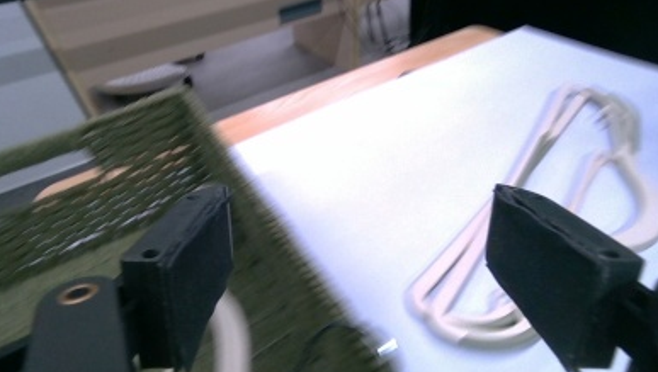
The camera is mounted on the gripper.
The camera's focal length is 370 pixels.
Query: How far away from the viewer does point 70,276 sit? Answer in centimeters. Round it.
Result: 31 cm.
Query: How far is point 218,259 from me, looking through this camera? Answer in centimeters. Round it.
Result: 9 cm.
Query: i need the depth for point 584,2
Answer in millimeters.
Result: 952 mm.
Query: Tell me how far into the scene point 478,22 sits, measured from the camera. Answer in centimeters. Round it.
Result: 127 cm.
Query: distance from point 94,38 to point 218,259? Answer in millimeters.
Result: 1409 mm.
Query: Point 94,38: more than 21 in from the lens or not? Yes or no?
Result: Yes.
